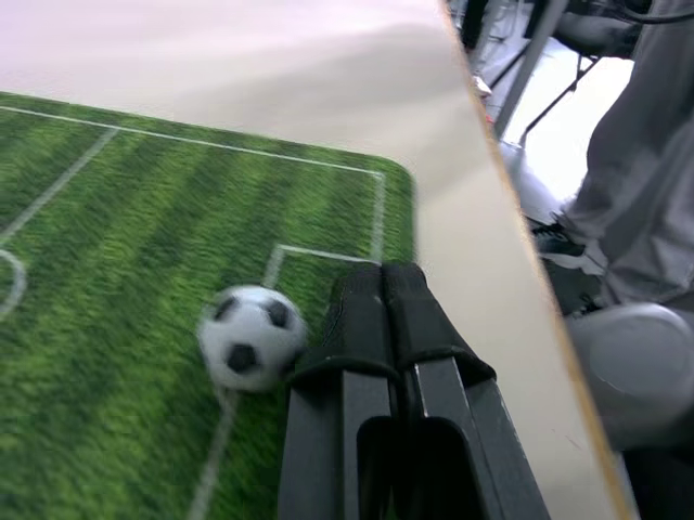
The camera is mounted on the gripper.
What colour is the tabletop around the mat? The tabletop is a pale off-white colour.
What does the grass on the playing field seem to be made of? It seems to be a flat printed mat with a picture of grass rather than real grass.
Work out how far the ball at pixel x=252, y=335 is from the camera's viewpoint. 0.090 meters
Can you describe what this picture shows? A black gripper is beside a small black and white soccer ball on a mat printed like a green football pitch, set on a pale table with a person's grey-clad leg visible beyond the table's edge.
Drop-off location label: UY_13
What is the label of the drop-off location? The drop-off location label is UY_13.
